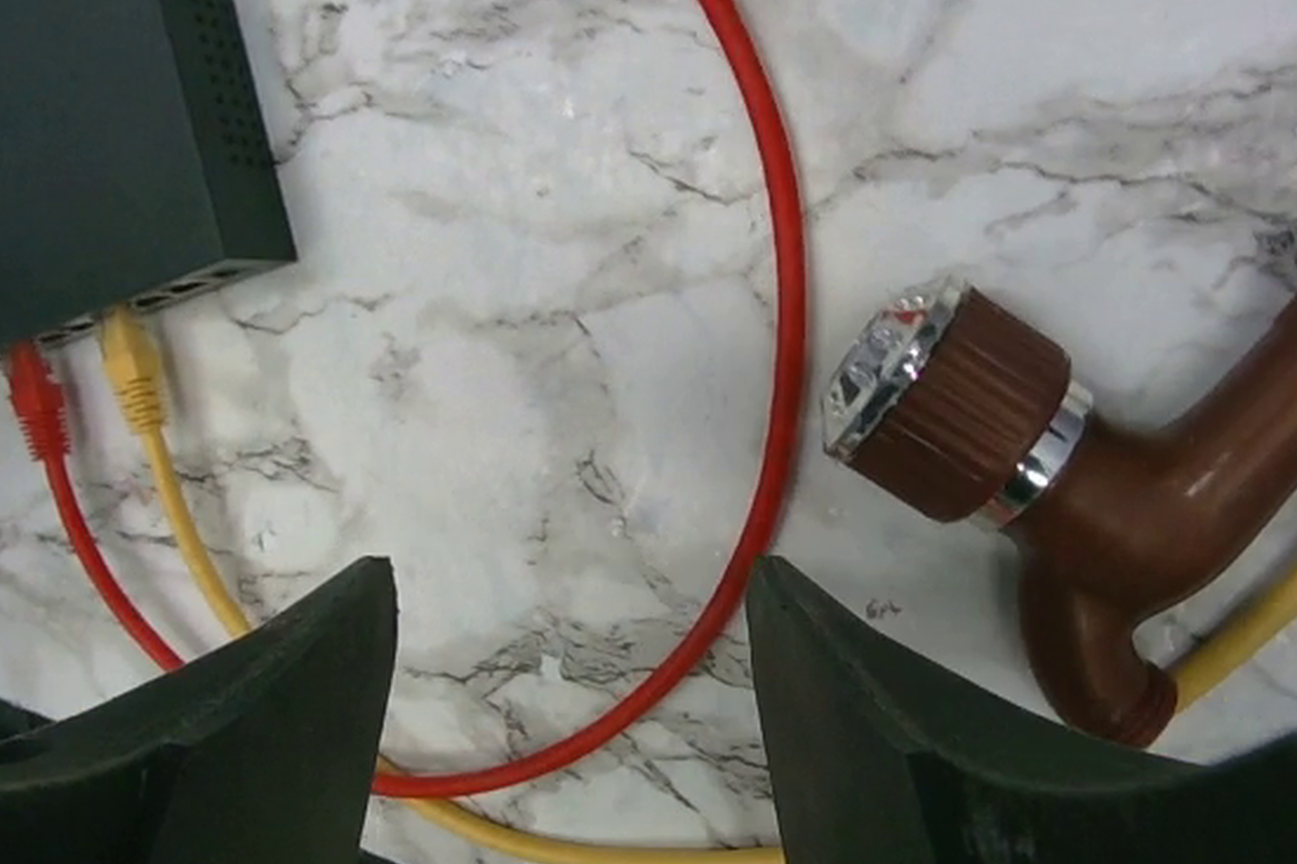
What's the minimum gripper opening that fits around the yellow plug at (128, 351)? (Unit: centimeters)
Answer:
1.5 centimeters.
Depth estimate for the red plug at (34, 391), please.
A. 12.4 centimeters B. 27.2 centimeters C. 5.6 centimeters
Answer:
B. 27.2 centimeters
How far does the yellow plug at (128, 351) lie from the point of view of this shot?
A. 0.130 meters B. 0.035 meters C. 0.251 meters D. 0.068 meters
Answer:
C. 0.251 meters
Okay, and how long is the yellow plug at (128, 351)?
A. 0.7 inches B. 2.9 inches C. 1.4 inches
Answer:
C. 1.4 inches
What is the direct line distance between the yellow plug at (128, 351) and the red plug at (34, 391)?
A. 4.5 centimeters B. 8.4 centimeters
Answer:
A. 4.5 centimeters
